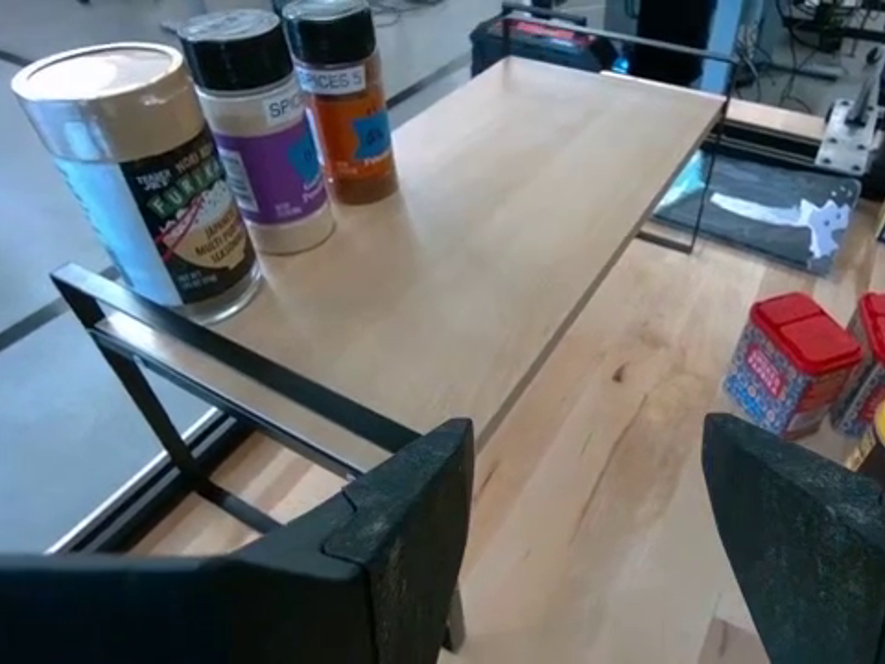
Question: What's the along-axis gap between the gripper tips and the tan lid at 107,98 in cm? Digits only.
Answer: 12.9

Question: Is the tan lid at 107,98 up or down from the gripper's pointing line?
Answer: up

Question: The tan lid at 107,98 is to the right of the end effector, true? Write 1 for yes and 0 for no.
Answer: 0

